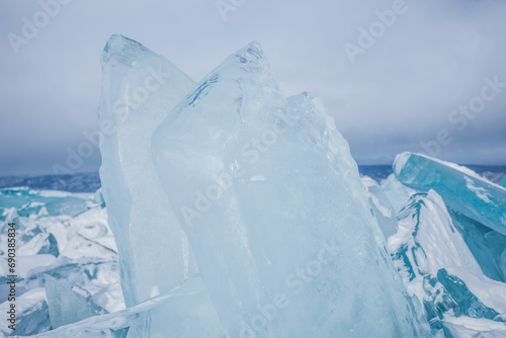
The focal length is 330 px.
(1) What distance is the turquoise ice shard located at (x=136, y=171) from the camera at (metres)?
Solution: 1.34 m.
